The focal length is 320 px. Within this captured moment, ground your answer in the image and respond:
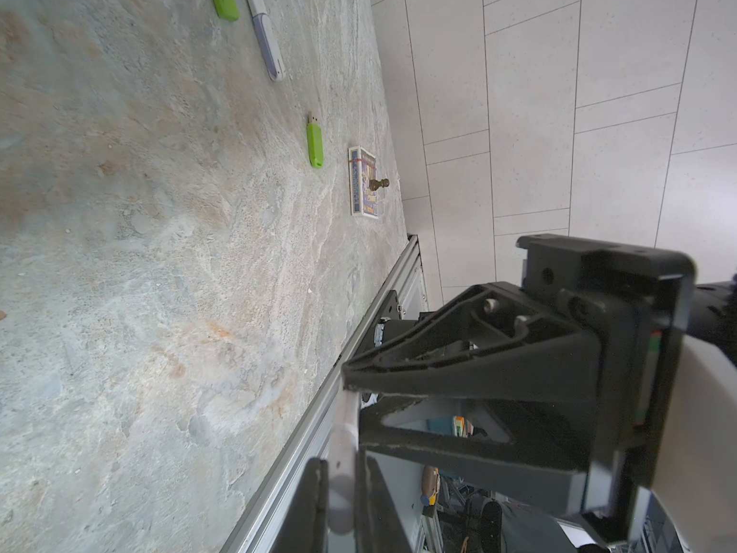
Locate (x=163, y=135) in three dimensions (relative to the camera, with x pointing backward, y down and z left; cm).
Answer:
(-19.7, -8.3, 13.1)

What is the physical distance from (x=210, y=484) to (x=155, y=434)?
2.50 inches

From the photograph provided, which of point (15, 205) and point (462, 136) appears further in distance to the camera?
point (462, 136)

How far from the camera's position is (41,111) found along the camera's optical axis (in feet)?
0.46

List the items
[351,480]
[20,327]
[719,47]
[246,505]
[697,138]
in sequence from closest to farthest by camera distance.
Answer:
[351,480], [20,327], [246,505], [719,47], [697,138]

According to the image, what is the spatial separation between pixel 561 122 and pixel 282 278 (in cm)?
57.1

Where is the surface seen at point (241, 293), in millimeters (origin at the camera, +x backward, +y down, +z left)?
(-255, 14, 105)

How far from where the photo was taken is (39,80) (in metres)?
0.14

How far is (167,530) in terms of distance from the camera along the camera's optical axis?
0.19 meters

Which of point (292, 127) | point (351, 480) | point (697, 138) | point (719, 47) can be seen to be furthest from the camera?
point (697, 138)

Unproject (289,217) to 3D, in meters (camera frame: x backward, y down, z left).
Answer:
(-0.317, -0.054, 0.080)

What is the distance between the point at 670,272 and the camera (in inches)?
4.17

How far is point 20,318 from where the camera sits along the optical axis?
13.2 cm

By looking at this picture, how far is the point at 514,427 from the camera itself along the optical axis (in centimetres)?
12.5

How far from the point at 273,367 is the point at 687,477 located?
0.26 metres

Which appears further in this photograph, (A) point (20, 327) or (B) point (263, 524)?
(B) point (263, 524)

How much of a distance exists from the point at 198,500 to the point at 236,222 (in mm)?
192

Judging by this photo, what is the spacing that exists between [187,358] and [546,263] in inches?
8.49

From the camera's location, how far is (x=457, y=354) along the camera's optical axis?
0.400 feet

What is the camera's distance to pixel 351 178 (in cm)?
44.4

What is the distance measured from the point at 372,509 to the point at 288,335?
255mm

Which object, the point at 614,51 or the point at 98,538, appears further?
the point at 614,51

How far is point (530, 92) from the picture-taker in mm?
588
